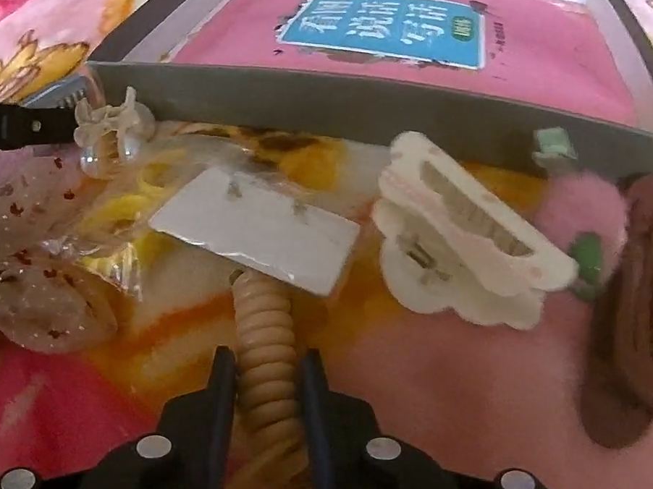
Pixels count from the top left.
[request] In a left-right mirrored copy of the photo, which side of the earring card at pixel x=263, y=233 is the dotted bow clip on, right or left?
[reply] right
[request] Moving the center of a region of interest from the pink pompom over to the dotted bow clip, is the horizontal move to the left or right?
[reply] left
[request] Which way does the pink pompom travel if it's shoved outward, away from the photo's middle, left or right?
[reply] right
